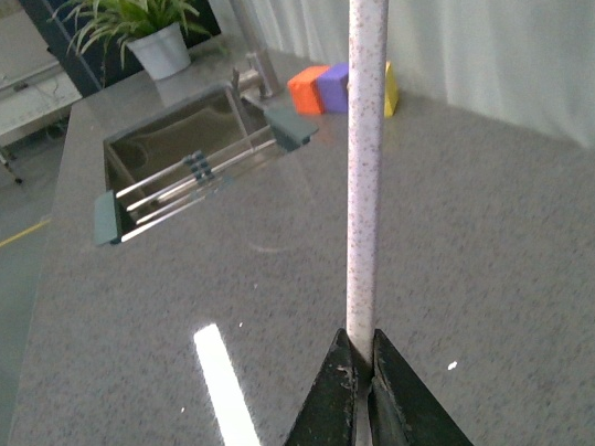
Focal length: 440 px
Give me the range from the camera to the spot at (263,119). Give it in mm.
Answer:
I'd say 906mm.
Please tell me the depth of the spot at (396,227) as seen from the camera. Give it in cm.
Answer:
Somewhere near 46.1cm.
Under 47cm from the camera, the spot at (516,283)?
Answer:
Yes.
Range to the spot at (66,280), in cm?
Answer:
I'd estimate 62.6cm.
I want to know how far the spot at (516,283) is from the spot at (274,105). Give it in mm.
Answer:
The distance is about 669mm.
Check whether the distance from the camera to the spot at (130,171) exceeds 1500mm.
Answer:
No.
